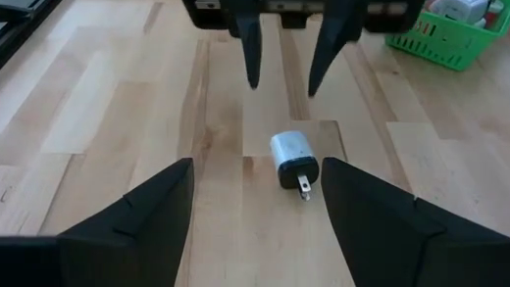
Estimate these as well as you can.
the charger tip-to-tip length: 48 mm.
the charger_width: 29 mm.
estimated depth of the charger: 228 mm.
